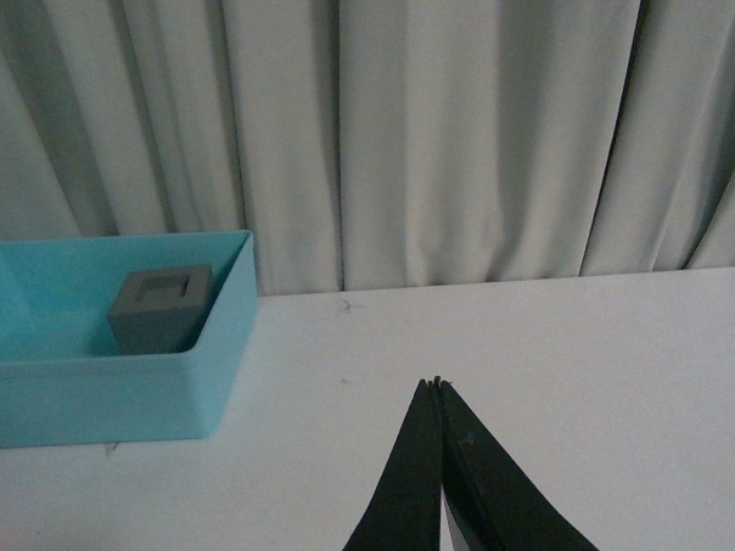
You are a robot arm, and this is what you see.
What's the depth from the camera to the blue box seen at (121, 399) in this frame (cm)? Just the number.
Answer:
40.5
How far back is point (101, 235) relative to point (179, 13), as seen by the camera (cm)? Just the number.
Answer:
14.0
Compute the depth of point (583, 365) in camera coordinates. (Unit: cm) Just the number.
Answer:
50.9
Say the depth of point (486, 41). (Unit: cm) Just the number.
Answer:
51.0
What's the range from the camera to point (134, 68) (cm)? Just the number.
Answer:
50.6
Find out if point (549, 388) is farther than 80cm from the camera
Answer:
nope
